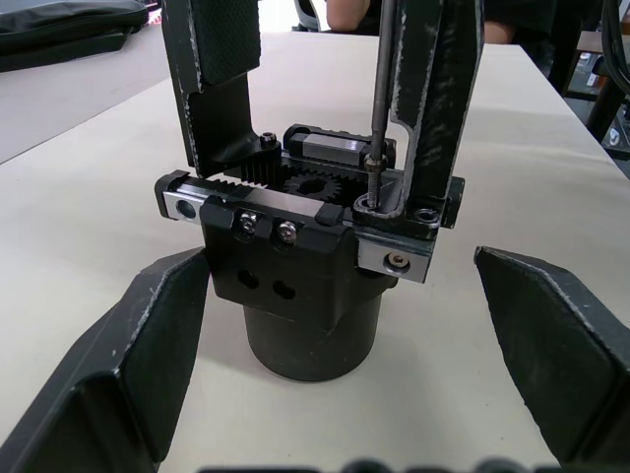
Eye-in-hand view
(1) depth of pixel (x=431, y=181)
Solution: Maybe 8.5 cm.
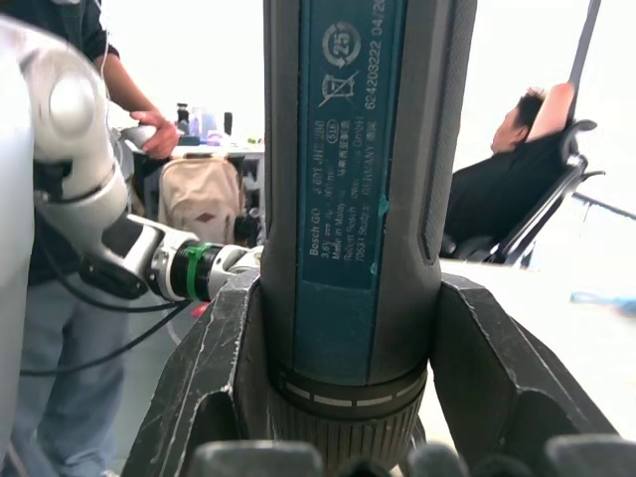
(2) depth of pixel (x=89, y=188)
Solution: Maybe 30.7 cm.
